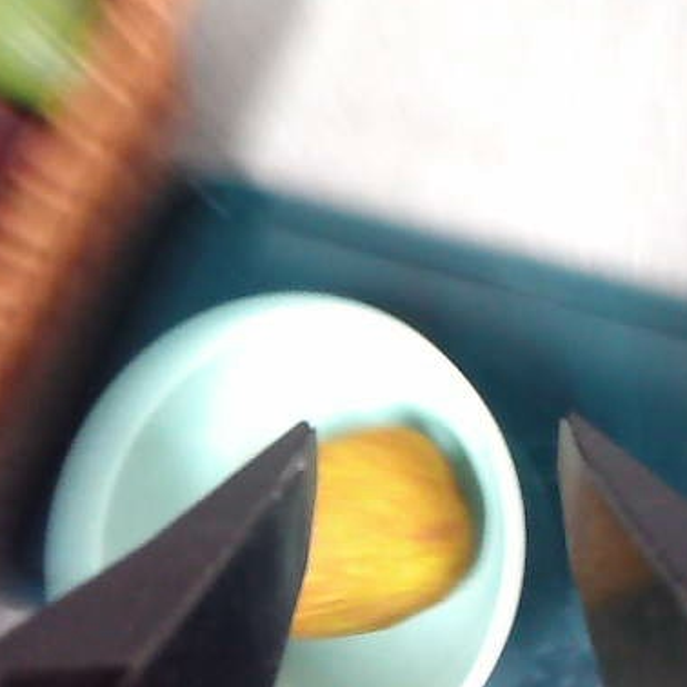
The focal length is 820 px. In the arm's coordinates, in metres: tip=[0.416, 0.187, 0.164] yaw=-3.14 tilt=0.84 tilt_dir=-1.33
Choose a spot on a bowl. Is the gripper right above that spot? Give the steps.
Bowl: at (204, 433)
Going straight down, the gripper lands at: (527, 523)
Offset right in the image ≈ -0.100 m
Offset up in the image ≈ 0.029 m
Image right, in the arm's axes = (cos(yaw), sin(yaw)) = (cos(-3.14), sin(-3.14)) = (-1.000, -0.002)
Image up, in the arm's axes = (-sin(yaw), cos(yaw)) = (0.002, -1.000)
Move = offset right × image right + offset up × image up = -0.100 × (-1.000, -0.002) + 0.029 × (0.002, -1.000) = (0.100, -0.029) m
New position = tip + move = (0.416, 0.187) + (0.100, -0.029) = (0.516, 0.158) m
Distance to move = √(0.100² + (-0.029)²) = 0.104 m
Lined up (within 0.02 m)? 0.104 ≥ 0.02, so no
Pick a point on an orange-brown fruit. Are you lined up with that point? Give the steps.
Orange-brown fruit: at (378, 526)
Going straight down, the gripper lands at: (527, 523)
Offset right in the image ≈ -0.040 m
Offset up in the image ≈ 0.000 m
Image right, in the arm's axes = (cos(yaw), sin(yaw)) = (cos(-3.14), sin(-3.14)) = (-1.000, -0.002)
Image up, in the arm's axes = (-sin(yaw), cos(yaw)) = (0.002, -1.000)
Move = offset right × image right + offset up × image up = -0.040 × (-1.000, -0.002) + 0.000 × (0.002, -1.000) = (0.040, 0.000) m
New position = tip + move = (0.416, 0.187) + (0.040, 0.000) = (0.456, 0.187) m
Distance to move = √(0.040² + 0.000²) = 0.040 m
Lined up (within 0.02 m)? 0.040 ≥ 0.02, so no
